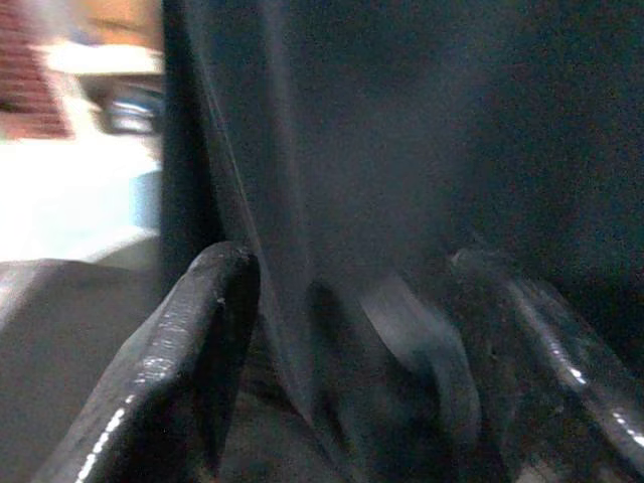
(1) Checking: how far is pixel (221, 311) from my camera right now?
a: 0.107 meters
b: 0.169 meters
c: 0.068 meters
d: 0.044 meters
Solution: c: 0.068 meters
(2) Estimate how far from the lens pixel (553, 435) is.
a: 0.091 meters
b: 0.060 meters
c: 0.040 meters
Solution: b: 0.060 meters
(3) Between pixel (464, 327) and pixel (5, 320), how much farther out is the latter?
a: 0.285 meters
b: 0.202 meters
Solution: a: 0.285 meters
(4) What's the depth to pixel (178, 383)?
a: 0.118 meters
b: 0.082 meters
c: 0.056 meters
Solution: c: 0.056 meters
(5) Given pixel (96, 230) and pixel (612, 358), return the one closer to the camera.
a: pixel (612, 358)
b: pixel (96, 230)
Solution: a: pixel (612, 358)
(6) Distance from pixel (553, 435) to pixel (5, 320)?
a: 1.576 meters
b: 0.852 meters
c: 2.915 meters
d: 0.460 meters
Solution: d: 0.460 meters
